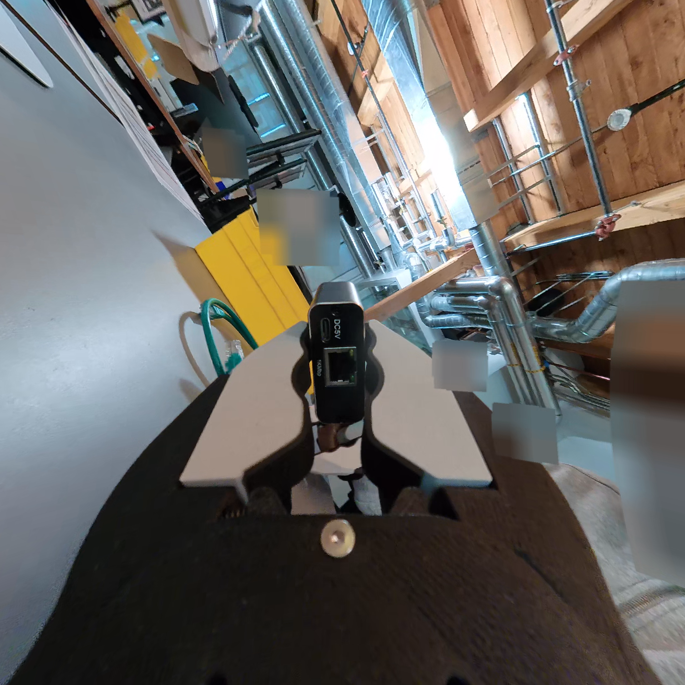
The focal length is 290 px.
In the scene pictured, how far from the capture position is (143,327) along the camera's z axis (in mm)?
170

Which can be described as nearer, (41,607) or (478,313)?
(41,607)

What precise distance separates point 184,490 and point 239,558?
22 millimetres

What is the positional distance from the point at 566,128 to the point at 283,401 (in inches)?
135.59

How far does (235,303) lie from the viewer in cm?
43.7

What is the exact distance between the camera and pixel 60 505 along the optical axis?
7.9 centimetres

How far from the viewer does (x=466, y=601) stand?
0.141 feet

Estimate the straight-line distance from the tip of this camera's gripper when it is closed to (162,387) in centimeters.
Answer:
10.1

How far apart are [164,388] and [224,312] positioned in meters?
0.183

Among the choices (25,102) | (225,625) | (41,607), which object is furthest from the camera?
(25,102)

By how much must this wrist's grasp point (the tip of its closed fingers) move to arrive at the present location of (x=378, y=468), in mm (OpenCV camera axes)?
(11, 41, -72)

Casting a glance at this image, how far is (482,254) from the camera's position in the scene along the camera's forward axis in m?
2.849

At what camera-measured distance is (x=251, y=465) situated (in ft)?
0.216

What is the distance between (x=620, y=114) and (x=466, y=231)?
1478mm

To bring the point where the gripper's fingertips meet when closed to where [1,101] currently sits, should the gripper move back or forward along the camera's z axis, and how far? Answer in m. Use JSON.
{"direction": "forward", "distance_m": 0.018}

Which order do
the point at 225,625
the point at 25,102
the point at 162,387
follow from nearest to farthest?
the point at 225,625
the point at 162,387
the point at 25,102

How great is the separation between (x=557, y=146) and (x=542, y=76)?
0.547 meters

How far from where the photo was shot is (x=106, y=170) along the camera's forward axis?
0.855 feet

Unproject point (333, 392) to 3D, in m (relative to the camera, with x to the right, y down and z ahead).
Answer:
(-0.004, 0.021, 0.121)

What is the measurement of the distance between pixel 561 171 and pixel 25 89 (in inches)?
137.58

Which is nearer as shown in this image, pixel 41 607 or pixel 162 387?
pixel 41 607

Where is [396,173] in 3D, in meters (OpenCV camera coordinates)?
(0.917, -2.859, 4.874)

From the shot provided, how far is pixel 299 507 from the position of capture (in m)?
0.240

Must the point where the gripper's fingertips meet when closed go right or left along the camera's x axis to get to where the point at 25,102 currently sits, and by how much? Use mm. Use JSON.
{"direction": "left", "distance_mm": 208}

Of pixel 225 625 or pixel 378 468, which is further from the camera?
pixel 378 468

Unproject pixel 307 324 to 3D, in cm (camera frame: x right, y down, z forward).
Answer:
(-1.5, -0.8, 12.1)

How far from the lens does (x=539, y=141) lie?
252.8 centimetres
